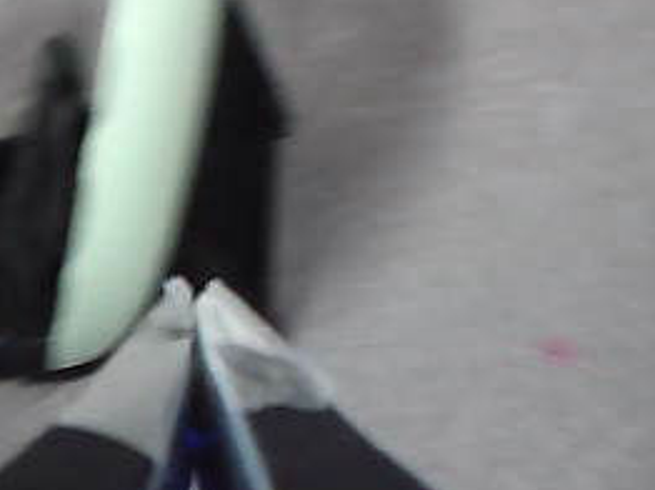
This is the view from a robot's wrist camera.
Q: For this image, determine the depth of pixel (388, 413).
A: approx. 38.4 cm
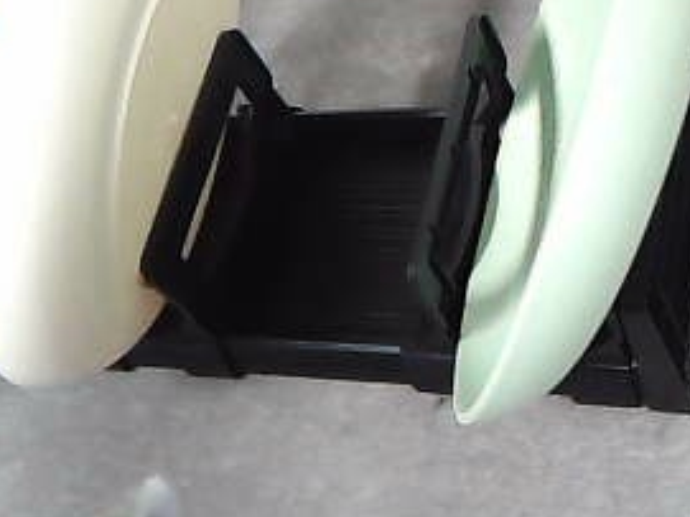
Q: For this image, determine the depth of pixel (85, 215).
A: approx. 33.8 cm
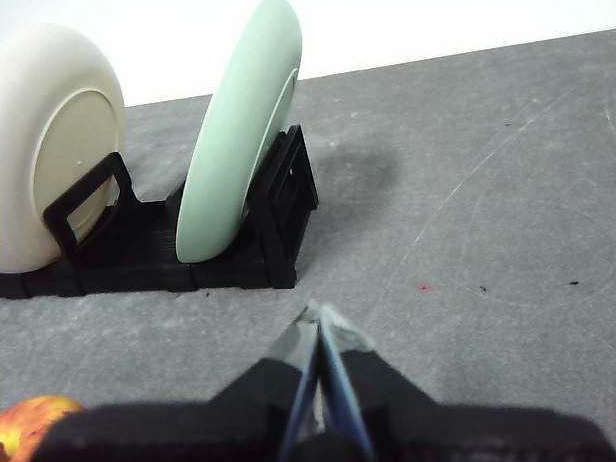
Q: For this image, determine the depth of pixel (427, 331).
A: approx. 26.8 cm
